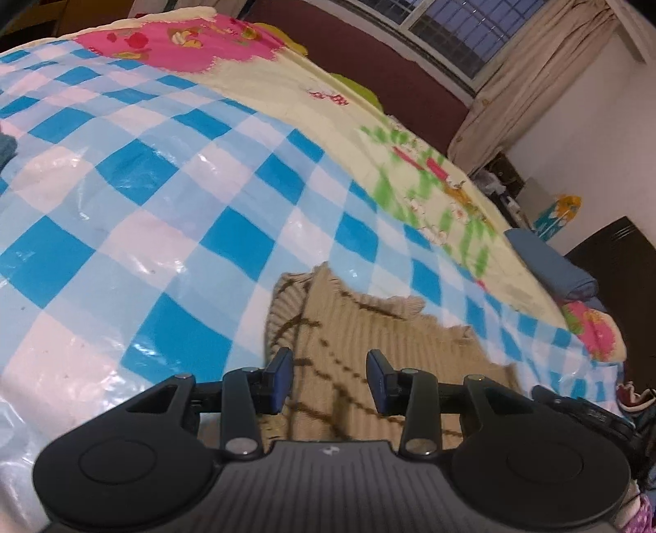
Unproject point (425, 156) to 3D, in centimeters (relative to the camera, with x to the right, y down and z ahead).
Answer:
(29.5, -39.3, 85.7)

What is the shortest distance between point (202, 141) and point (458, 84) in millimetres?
2068

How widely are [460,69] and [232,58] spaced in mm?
1906

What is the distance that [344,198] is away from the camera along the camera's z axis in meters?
0.385

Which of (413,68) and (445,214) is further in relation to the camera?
(413,68)

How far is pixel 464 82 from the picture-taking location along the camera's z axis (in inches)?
65.44

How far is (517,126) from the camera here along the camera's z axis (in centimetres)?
160.8

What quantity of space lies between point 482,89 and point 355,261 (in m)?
1.977

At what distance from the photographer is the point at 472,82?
1670 millimetres

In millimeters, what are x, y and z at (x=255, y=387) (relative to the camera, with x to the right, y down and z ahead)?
(-26, 36, 99)

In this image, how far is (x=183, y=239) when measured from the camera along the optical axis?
20.5 centimetres

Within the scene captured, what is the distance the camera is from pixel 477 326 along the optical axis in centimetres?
40.5

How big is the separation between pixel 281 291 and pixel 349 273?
9.9 cm

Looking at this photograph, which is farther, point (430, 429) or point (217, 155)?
point (217, 155)

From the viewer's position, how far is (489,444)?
0.182 feet

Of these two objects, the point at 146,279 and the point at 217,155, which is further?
the point at 217,155

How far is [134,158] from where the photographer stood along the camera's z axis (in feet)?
0.666
